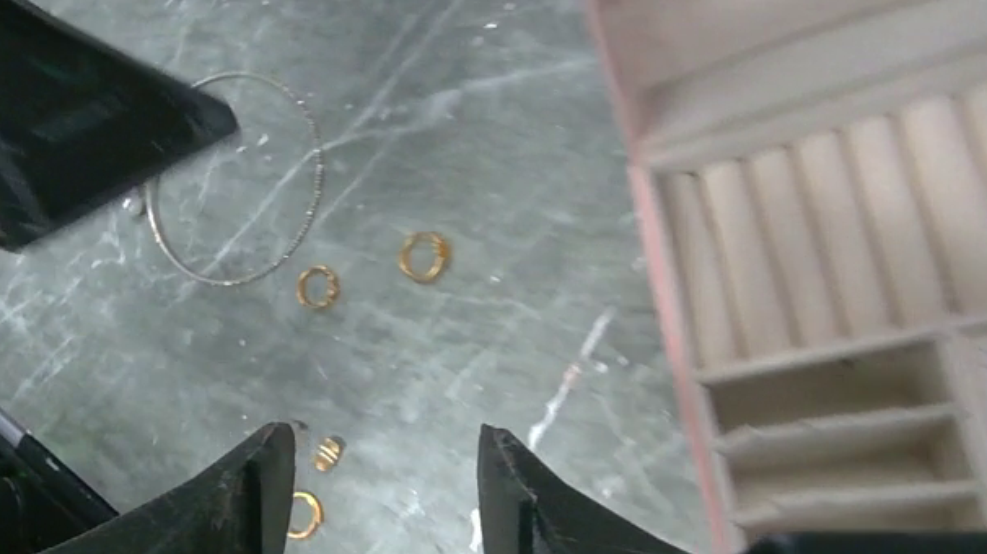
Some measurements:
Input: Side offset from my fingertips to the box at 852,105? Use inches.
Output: 5.0 inches right
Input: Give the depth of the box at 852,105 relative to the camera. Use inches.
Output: ~7.6 inches
